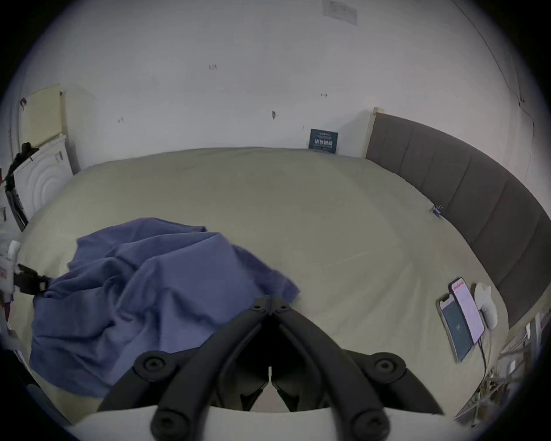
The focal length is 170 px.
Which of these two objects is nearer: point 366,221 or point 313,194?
point 366,221

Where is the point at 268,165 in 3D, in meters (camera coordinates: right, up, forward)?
(-0.025, 0.206, 0.605)

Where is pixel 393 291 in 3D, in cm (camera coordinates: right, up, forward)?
(19.3, -11.5, 21.4)

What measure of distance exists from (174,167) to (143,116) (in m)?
0.567

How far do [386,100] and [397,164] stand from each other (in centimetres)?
54.3

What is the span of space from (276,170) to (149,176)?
475 millimetres

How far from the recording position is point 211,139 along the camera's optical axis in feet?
2.735

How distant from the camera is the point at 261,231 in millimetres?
306

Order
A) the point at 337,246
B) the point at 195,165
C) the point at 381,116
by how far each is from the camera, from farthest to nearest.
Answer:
the point at 381,116
the point at 195,165
the point at 337,246

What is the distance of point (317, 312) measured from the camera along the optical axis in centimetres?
19.4

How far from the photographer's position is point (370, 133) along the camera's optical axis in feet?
2.713

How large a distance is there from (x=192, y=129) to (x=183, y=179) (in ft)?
1.701

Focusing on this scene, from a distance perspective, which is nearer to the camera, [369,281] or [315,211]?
[369,281]

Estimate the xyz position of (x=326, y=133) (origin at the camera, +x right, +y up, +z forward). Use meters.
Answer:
(0.305, 0.514, 0.883)

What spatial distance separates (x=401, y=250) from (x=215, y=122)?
0.972 m

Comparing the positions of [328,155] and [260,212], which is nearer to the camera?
[260,212]

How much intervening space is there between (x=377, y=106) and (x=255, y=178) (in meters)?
0.959

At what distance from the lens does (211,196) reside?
0.394 metres

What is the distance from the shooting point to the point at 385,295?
211mm

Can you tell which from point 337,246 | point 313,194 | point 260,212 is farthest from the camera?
point 313,194

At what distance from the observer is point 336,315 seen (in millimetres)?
191

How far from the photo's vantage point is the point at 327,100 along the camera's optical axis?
76.3 cm

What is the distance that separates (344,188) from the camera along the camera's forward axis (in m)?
0.486
